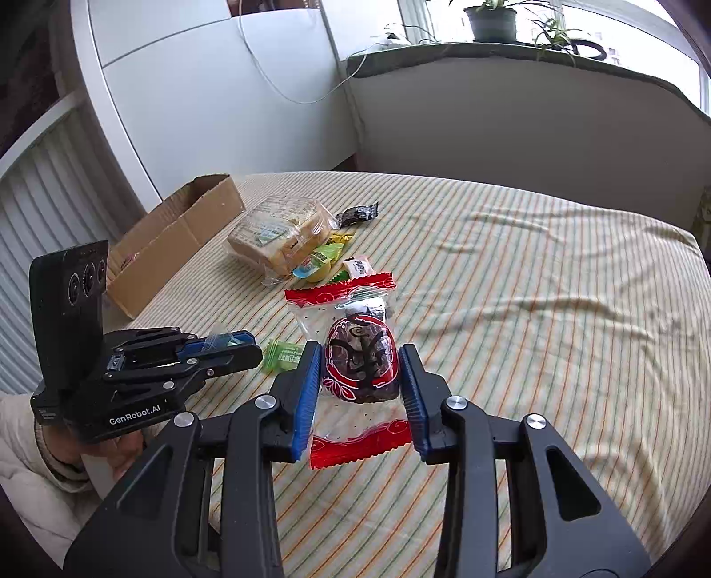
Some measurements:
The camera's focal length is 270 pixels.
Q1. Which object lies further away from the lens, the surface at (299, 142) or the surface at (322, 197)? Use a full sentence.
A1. Of the pair the surface at (299, 142) and the surface at (322, 197), the one farther out is the surface at (299, 142).

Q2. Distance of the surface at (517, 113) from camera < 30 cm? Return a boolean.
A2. False

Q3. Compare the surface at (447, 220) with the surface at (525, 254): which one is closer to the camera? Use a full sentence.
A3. The surface at (447, 220) and the surface at (525, 254) differ in depth, and the closer of them is the surface at (525, 254).

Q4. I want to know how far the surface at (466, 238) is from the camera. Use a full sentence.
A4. In this image, the depth of the surface at (466, 238) is roughly 23.3 cm.

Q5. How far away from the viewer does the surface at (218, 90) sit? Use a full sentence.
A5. Looking through the camera, the surface at (218, 90) is about 41.2 cm away.

